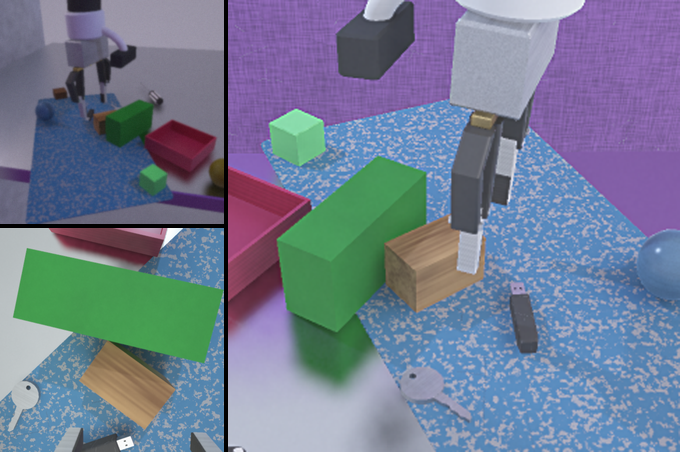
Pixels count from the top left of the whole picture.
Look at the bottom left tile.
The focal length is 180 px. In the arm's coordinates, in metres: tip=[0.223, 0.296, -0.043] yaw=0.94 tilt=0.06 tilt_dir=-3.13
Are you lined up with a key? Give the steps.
Key: pixel (24, 399)
Going straight down, the gripper lands at: (133, 408)
Error right in the image: about -0.092 m
Error up in the image: about 0.004 m
Image right, in the arm's axes = (cos(yaw), sin(yaw)) = (cos(0.94), sin(0.94)) = (0.590, 0.808)
Image up, in the arm's axes = (-sin(yaw), cos(yaw)) = (-0.808, 0.590)
Move = error right * image right + error up * image up = -0.092 * (0.590, 0.808) + 0.004 * (-0.808, 0.590) = (-0.058, -0.072) m
Target = tip + move = (0.223, 0.296) + (-0.058, -0.072) = (0.165, 0.224) m
Length of the move = sqrt((-0.058)^2 + (-0.072)^2) = 0.092 m
Lined up (within 0.02 m)? 0.092 >= 0.02, so no
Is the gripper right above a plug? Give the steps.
Plug: pixel (110, 443)
Going straight down, the gripper lands at: (133, 408)
Error right in the image: about -0.018 m
Error up in the image: about -0.024 m
Image right, in the arm's axes = (cos(yaw), sin(yaw)) = (cos(0.94), sin(0.94)) = (0.590, 0.808)
Image up, in the arm's axes = (-sin(yaw), cos(yaw)) = (-0.808, 0.590)
Move = error right * image right + error up * image up = -0.018 * (0.590, 0.808) + (-0.024) * (-0.808, 0.590) = (0.009, -0.029) m
Target = tip + move = (0.223, 0.296) + (0.009, -0.029) = (0.232, 0.267) m
Length of the move = sqrt(0.009^2 + (-0.029)^2) = 0.030 m
Lined up (within 0.02 m)? 0.030 >= 0.02, so no
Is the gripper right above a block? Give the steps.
Block: pixel (128, 383)
Going straight down, the gripper lands at: (133, 408)
Error right in the image: about -0.005 m
Error up in the image: about 0.029 m
Image right, in the arm's axes = (cos(yaw), sin(yaw)) = (cos(0.94), sin(0.94)) = (0.590, 0.808)
Image up, in the arm's axes = (-sin(yaw), cos(yaw)) = (-0.808, 0.590)
Move = error right * image right + error up * image up = -0.005 * (0.590, 0.808) + 0.029 * (-0.808, 0.590) = (-0.026, 0.013) m
Target = tip + move = (0.223, 0.296) + (-0.026, 0.013) = (0.197, 0.309) m
Length of the move = sqrt((-0.026)^2 + 0.013^2) = 0.029 m
Lined up (within 0.02 m)? 0.029 >= 0.02, so no
